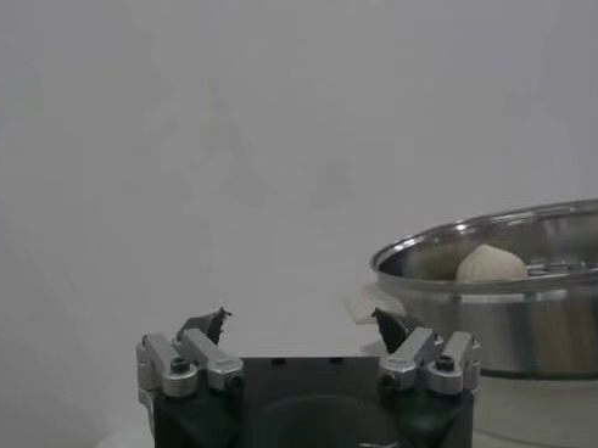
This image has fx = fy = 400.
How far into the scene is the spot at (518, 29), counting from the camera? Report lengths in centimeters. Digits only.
71.0
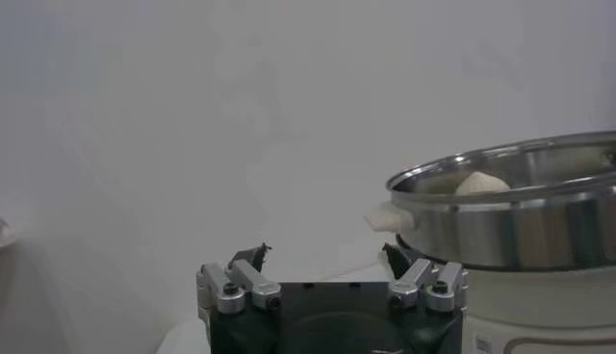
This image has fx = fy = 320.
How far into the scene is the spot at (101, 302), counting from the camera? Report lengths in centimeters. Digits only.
64.0
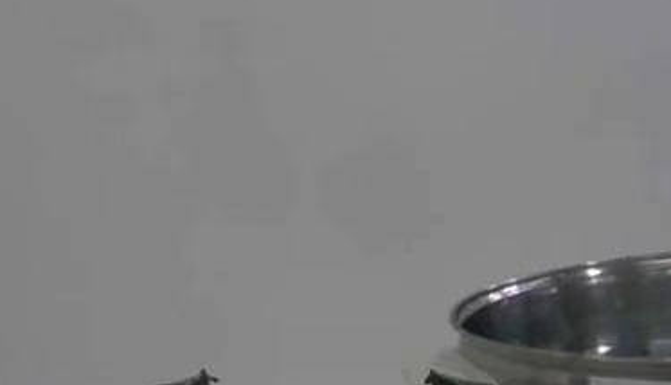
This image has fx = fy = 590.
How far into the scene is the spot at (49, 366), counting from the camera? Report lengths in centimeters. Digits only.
60.9
